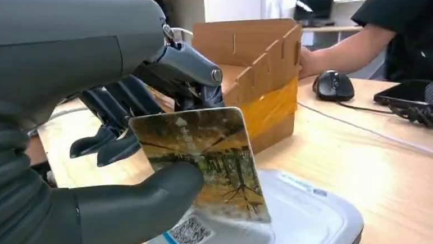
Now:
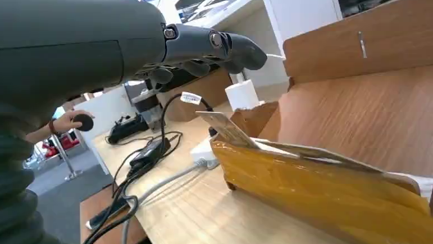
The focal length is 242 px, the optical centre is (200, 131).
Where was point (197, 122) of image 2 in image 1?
hidden
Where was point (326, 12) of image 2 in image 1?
[252, 12]
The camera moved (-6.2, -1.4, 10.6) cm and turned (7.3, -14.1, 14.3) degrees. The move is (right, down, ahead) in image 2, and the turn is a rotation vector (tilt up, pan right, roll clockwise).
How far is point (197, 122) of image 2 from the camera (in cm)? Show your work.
In image 1: hidden, so can't triangulate
Estimated depth ≈ 77.5 cm
